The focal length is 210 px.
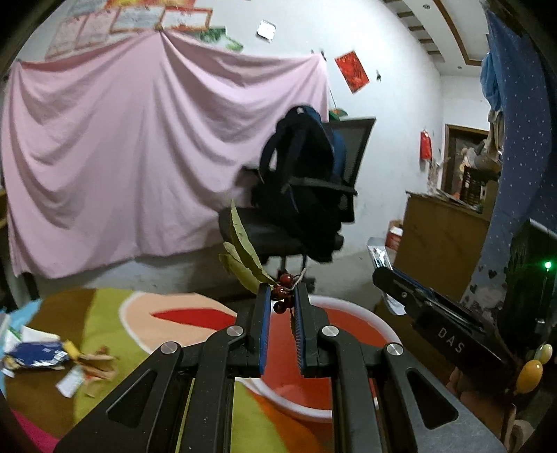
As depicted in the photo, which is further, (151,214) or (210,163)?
(210,163)

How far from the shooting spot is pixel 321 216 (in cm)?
63.6

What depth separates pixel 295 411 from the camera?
181 millimetres

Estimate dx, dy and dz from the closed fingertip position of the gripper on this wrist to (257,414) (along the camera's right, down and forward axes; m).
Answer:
(-0.022, 0.145, 0.026)

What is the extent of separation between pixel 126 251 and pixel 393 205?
241.6 centimetres

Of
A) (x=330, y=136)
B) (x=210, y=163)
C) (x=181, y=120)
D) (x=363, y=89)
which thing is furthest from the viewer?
(x=363, y=89)

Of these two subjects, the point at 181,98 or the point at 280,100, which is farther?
the point at 280,100

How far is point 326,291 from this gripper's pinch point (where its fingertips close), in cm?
124.5

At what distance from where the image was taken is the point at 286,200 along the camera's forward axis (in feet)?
2.312

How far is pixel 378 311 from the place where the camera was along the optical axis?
0.927 m

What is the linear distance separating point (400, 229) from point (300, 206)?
2004mm

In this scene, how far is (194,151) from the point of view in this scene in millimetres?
891

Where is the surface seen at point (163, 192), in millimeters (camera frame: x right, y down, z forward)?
(-536, -197, 869)

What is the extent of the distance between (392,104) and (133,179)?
2251 millimetres

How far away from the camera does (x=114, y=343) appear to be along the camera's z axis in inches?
7.25

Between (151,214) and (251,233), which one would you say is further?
(151,214)

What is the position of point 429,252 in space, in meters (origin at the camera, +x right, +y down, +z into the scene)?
(0.593, 0.071, 0.693)

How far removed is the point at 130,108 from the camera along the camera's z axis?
0.645 metres

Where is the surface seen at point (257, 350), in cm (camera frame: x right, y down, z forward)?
(-0.8, 4.1, 6.8)

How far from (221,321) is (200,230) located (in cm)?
80.0

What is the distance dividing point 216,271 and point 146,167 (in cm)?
68.9

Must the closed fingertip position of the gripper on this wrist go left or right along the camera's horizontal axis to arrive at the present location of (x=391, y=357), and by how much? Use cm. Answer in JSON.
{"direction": "right", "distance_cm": 3.8}

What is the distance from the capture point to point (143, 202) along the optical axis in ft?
2.710

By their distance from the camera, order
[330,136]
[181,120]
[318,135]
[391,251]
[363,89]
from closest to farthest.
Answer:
1. [318,135]
2. [330,136]
3. [181,120]
4. [363,89]
5. [391,251]

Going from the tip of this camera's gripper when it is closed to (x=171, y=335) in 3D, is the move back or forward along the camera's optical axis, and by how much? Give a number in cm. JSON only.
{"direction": "forward", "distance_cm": 10.1}

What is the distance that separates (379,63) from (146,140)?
6.794 ft

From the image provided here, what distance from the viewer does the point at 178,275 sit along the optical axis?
3.464 ft
